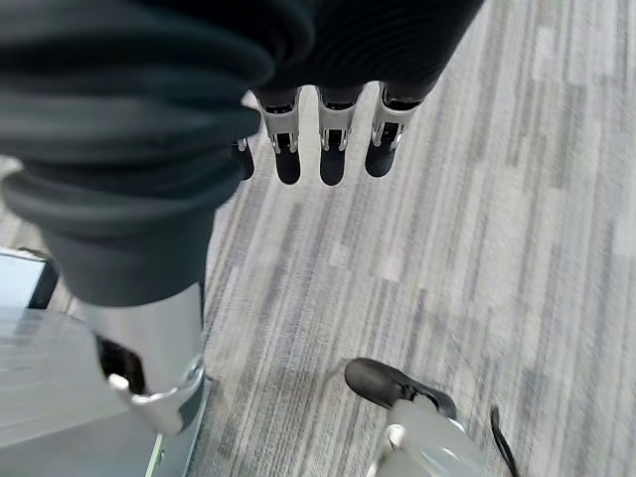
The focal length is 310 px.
I need to know which is nearer the camera, the spot at pixel (488,130) or the spot at pixel (342,130).
The spot at pixel (342,130) sits closer.
Estimate the distance between the camera and the spot at pixel (309,226). Answer in inches.
Depth: 25.6 inches.
How far do you reckon the spot at pixel (388,287) is from the spot at pixel (548,455) (inches)?
About 14.5 inches.
